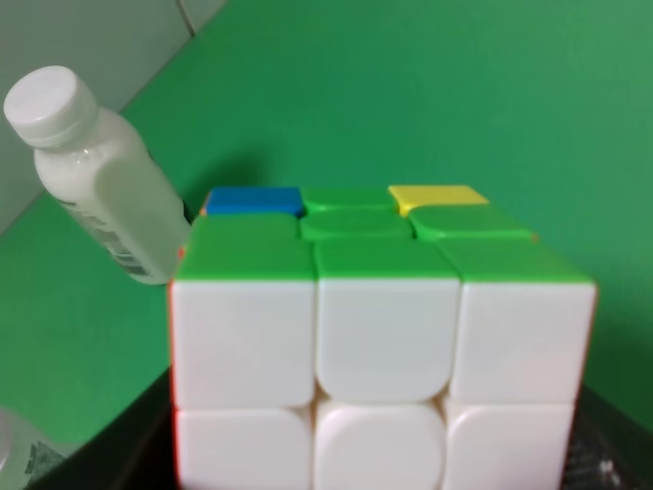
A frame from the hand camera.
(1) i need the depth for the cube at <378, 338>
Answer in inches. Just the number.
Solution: 3.1
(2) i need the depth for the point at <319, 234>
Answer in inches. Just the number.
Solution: 3.6
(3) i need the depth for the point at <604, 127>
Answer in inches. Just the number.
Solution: 16.2
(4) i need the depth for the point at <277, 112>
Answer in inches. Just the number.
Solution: 19.0
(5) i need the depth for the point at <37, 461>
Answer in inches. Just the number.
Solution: 10.3
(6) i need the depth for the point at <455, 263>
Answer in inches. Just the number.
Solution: 3.2
